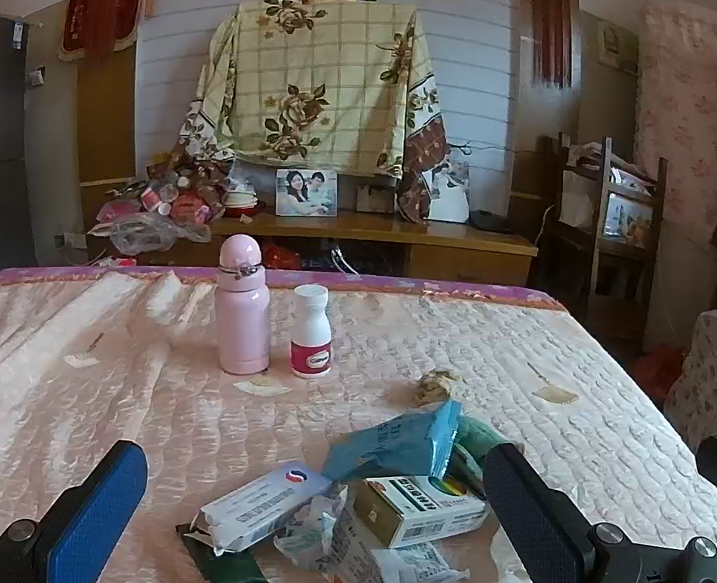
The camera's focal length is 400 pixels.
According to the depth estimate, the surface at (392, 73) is 1.46m from the camera.
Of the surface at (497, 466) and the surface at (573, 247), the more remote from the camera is the surface at (573, 247).
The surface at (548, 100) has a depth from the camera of 1.63m.
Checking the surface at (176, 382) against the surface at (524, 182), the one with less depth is the surface at (176, 382).
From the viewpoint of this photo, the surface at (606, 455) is 0.37m away.
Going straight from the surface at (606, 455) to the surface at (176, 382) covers 0.52m.
